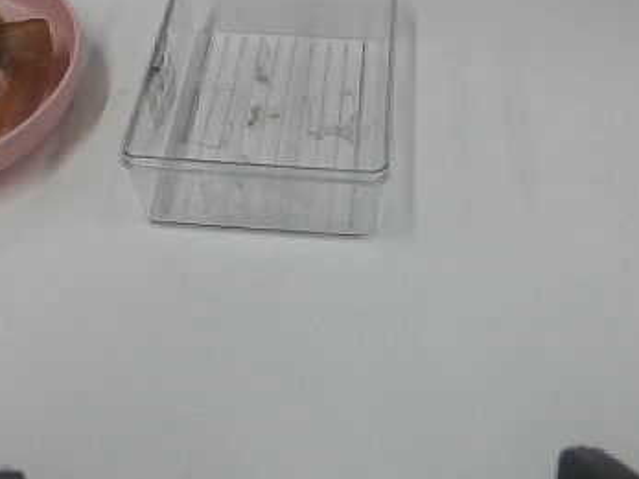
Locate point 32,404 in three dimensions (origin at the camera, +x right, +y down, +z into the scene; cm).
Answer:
(-12.9, 7.4, 40.7)

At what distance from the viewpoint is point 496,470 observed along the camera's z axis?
1.282 ft

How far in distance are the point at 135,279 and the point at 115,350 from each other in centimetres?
4.5

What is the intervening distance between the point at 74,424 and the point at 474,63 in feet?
1.091

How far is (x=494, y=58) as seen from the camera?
1.923 ft

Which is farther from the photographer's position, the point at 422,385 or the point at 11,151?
the point at 11,151

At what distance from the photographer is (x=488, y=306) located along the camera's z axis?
0.451m

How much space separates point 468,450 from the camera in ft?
1.301

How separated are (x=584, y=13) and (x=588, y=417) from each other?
0.310m

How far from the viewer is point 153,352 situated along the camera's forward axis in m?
0.427

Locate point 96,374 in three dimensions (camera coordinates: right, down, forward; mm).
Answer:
(-103, 62, 419)

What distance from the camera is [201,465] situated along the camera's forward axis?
15.28 inches

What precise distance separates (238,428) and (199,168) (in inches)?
5.13

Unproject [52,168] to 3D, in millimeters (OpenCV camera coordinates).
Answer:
(-149, -40, 511)

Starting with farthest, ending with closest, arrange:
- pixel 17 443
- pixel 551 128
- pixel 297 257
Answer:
pixel 551 128
pixel 297 257
pixel 17 443

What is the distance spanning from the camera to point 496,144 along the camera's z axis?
0.532 m

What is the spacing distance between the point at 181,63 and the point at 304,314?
0.663 feet

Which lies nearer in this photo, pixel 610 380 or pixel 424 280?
pixel 610 380

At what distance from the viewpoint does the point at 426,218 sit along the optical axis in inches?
19.34

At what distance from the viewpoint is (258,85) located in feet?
1.849

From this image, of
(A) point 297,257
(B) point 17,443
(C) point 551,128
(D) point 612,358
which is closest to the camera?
(B) point 17,443

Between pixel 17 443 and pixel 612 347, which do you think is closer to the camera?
pixel 17 443

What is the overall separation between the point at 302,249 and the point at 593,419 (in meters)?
0.162
